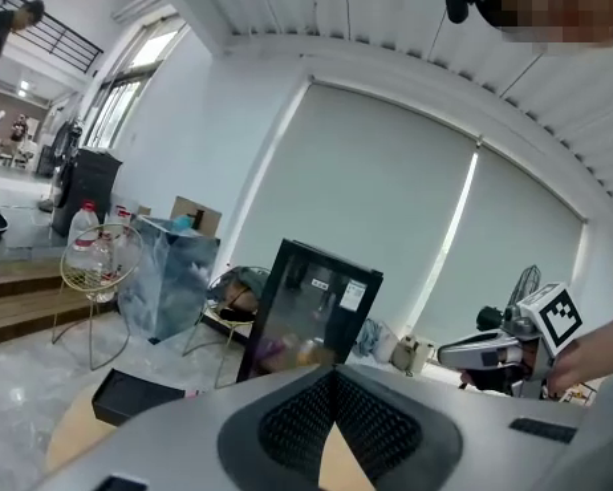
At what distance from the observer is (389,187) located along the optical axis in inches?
62.85

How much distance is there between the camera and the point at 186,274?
139.0 cm

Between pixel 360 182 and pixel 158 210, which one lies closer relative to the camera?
pixel 360 182

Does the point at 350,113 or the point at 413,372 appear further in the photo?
the point at 350,113

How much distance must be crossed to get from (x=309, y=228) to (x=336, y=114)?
1120 millimetres

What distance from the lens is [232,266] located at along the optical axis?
6.123ft

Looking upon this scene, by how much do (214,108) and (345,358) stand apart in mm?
2413

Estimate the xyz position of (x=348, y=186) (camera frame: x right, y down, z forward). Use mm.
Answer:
(348, -514, 1672)

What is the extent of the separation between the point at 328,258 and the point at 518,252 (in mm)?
1998

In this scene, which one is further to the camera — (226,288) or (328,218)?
(328,218)

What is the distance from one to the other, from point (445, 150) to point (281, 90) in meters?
1.590

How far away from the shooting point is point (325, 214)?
1.707 m

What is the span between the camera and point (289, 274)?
28.03 inches

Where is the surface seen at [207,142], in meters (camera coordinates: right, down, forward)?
(-0.964, -0.990, 1.793)

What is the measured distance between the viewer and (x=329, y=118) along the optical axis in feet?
5.695

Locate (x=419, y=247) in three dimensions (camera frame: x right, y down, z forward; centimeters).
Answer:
(95.8, 0.2, 152.8)

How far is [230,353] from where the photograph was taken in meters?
1.465

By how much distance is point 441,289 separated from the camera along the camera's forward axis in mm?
1460

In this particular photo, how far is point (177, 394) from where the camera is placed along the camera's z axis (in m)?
0.466

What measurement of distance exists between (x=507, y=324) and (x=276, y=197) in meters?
1.795
